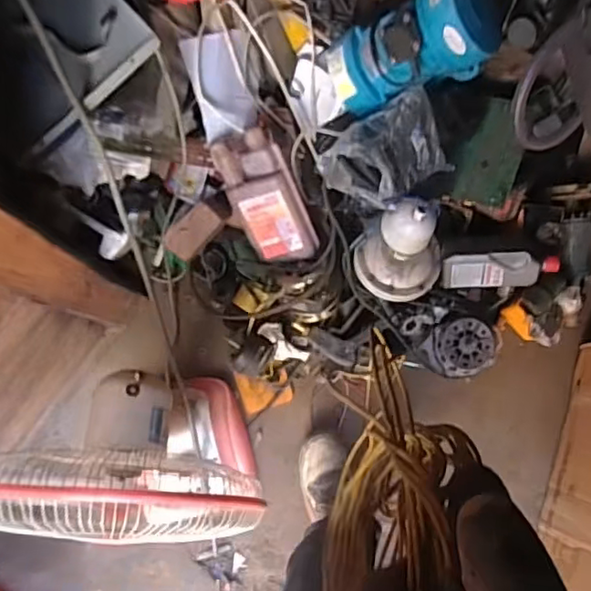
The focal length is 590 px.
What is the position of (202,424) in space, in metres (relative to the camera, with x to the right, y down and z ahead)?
(-0.190, 0.272, 1.248)

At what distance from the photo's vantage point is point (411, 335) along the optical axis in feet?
4.162

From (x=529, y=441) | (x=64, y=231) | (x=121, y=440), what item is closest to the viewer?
(x=121, y=440)

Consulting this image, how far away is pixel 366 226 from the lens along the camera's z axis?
119.6cm

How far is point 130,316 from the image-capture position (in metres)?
1.304

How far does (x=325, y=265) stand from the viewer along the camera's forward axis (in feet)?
3.885

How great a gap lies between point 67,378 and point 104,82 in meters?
0.603

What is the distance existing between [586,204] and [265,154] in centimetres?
75.9

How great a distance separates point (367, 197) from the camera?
109.1 centimetres

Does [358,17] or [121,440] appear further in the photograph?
[358,17]

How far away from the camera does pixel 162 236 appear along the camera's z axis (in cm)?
127.2

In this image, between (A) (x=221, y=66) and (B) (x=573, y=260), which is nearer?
(A) (x=221, y=66)

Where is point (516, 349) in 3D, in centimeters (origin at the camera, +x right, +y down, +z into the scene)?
(48.9, 11.9, 125.2)

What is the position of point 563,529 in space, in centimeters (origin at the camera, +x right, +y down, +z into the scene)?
(54.8, 47.7, 110.4)

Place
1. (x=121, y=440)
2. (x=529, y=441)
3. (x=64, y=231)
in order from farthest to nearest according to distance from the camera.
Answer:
(x=529, y=441)
(x=64, y=231)
(x=121, y=440)

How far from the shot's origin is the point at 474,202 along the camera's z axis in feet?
3.881

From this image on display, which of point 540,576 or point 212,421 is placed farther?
point 212,421

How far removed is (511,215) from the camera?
118.4cm

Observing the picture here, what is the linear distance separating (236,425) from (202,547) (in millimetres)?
271

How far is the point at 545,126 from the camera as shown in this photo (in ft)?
4.183

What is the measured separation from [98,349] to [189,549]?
0.465 meters

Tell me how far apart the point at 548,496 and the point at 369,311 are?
0.572m

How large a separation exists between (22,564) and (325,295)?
34.54 inches
